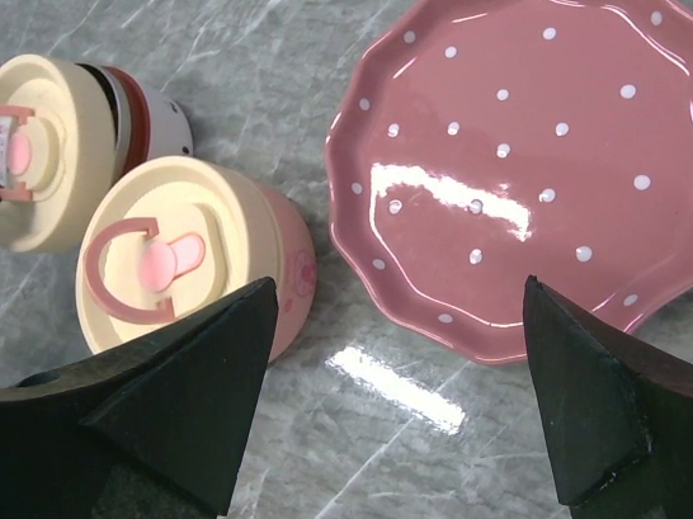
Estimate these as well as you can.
**For the next grasp on the bare plate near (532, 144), shift left or shift right?**
right

**How far should I advance the hand so its fingertips are level with the bare plate? Measure in millimeters.**
It's 107 millimeters.

